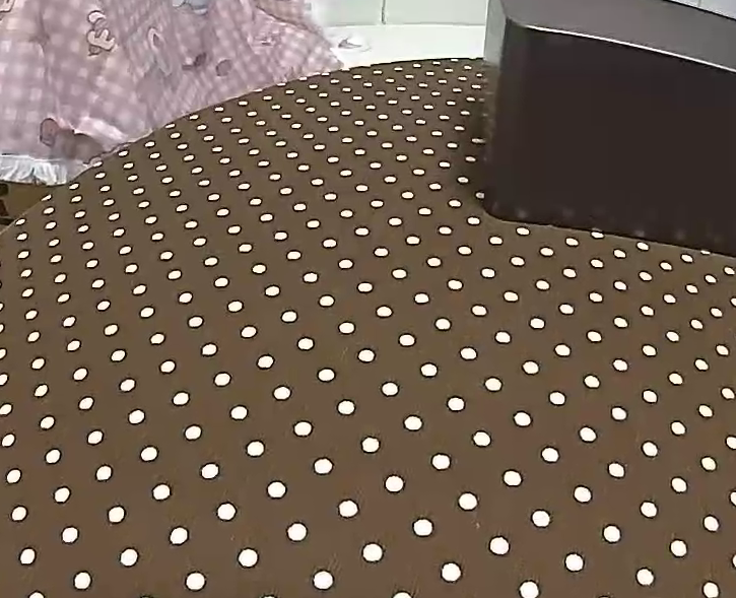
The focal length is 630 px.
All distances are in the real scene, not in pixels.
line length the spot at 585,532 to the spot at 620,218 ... 4.6 in
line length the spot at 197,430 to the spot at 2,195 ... 31.1 in
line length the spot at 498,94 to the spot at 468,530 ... 5.2 in
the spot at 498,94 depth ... 7.3 in
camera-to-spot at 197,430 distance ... 5.5 in
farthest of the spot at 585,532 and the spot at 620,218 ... The spot at 620,218
